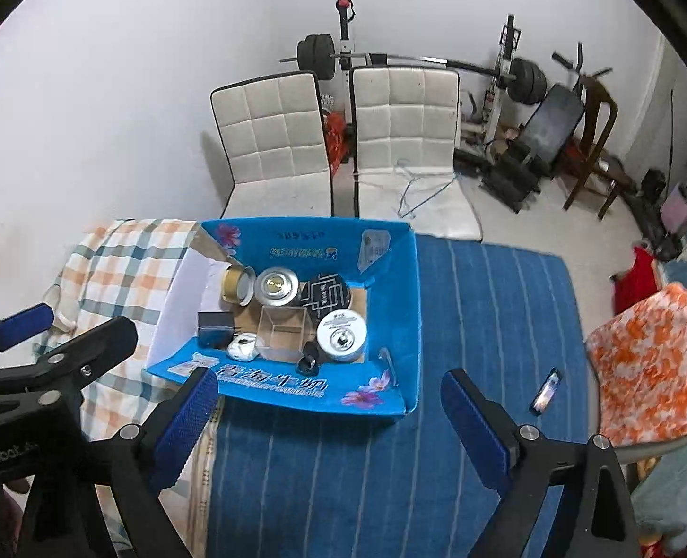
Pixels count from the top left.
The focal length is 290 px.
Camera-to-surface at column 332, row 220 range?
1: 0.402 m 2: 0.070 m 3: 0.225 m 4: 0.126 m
1
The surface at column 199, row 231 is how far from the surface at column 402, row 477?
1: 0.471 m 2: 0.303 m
1
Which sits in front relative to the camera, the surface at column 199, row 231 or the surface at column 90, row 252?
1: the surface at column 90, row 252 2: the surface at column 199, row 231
2
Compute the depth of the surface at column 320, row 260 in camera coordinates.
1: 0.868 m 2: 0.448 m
2
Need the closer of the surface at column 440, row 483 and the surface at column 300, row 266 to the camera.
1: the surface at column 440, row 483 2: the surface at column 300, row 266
1
